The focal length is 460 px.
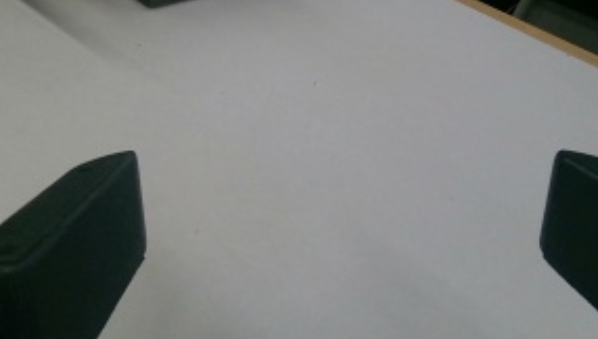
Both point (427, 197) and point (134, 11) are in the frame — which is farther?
point (134, 11)

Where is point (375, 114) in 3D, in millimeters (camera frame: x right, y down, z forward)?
(40, -30, 239)

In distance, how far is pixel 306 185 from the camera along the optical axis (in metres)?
0.189

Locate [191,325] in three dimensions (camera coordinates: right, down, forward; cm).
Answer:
(-3.1, 4.5, 13.7)

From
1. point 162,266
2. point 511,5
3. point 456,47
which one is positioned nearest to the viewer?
point 162,266

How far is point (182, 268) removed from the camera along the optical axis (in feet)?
0.488

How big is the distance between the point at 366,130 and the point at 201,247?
10.7cm

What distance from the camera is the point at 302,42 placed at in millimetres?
276

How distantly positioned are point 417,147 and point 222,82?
103mm

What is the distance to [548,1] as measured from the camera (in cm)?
148.6

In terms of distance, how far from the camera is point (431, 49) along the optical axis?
0.314m

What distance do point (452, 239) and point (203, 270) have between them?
0.100 meters

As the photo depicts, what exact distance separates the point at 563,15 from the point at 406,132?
157.6cm

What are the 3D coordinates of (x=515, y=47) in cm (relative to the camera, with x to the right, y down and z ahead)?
(17.2, -9.7, 35.2)

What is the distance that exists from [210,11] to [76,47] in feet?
0.289

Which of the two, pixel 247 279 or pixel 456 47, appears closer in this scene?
pixel 247 279

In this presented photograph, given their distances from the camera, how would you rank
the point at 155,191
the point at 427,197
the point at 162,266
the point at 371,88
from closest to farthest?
the point at 162,266
the point at 155,191
the point at 427,197
the point at 371,88

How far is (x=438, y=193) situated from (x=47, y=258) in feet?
0.563

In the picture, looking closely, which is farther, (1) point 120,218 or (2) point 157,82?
(2) point 157,82

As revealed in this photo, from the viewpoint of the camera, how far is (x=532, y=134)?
26.0cm

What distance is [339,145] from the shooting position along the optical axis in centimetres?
21.3

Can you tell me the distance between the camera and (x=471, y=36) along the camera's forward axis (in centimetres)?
34.8

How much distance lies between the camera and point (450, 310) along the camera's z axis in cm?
16.1
